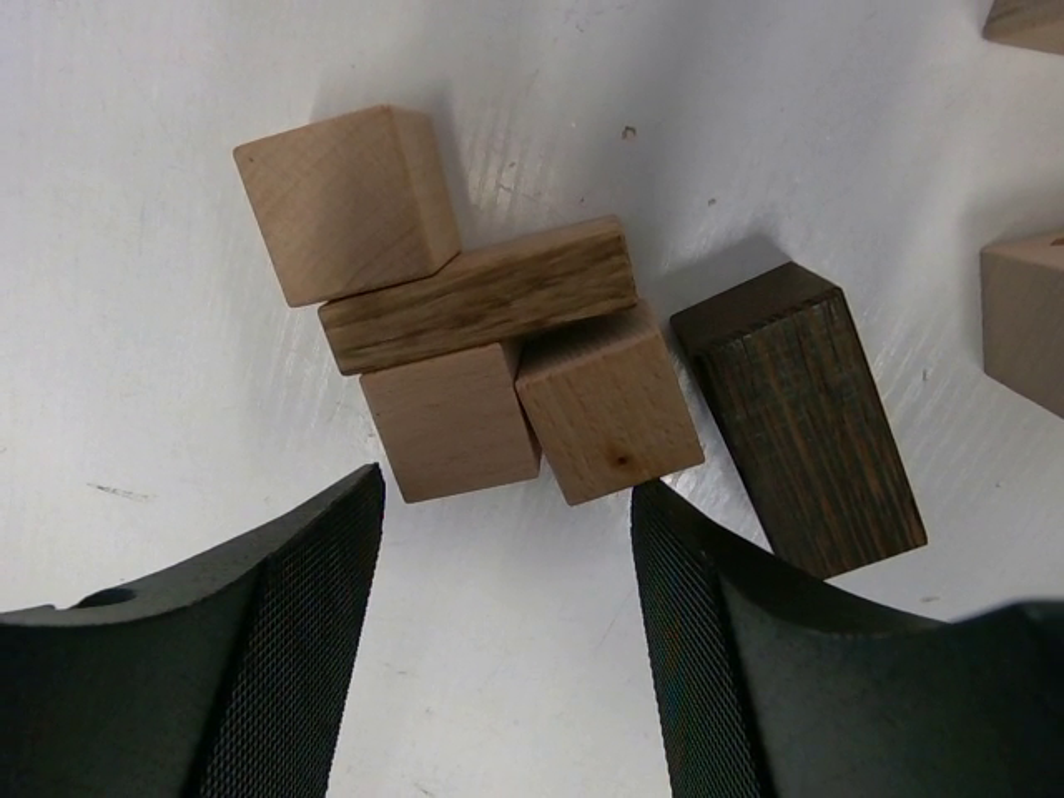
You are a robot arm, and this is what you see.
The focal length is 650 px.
If the items were listed from top to bottom as they appear in the image, would the brown plank at (x=482, y=295) come before the dark brown cuboid at (x=798, y=416)?
Yes.

To bring the brown plank at (x=482, y=295) into the middle of the view after focusing on the dark brown cuboid at (x=798, y=416), should I tell the operator to pan left or right?
Left.

Measuring x from the photo's centre, increasing to the right, is the dark brown cuboid at (x=798, y=416)'s horizontal error positive or negative?
Positive.

